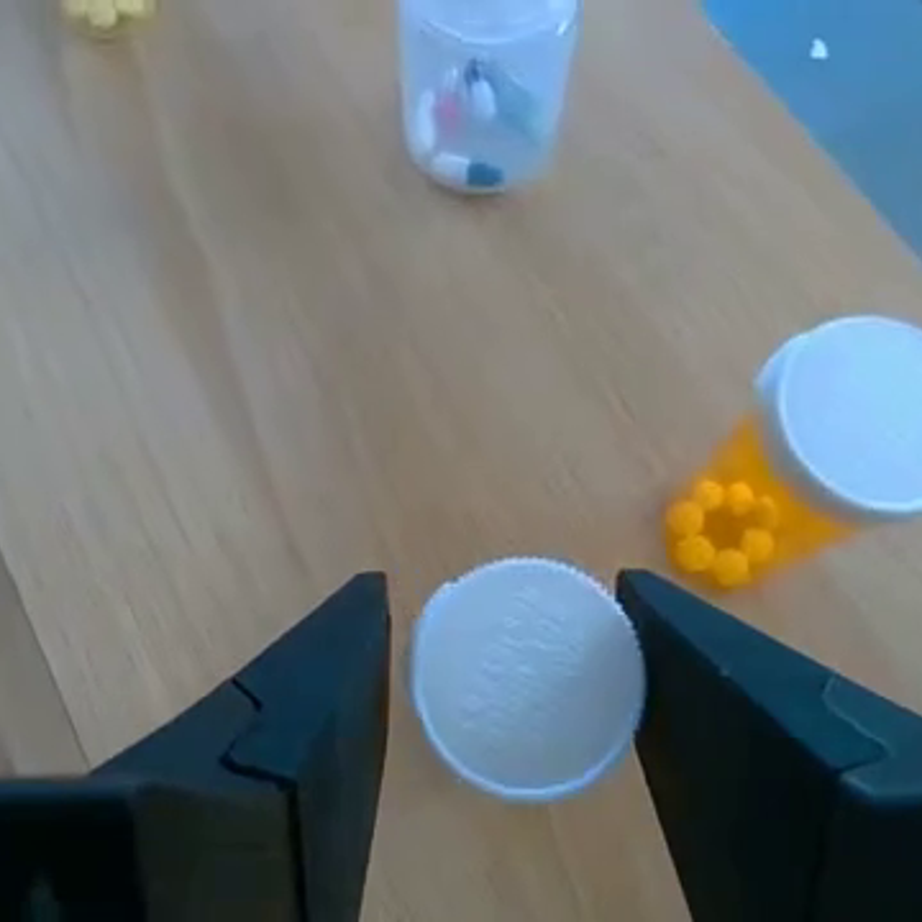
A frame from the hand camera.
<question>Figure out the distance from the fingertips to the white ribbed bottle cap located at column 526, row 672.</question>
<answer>approx 0.7in</answer>
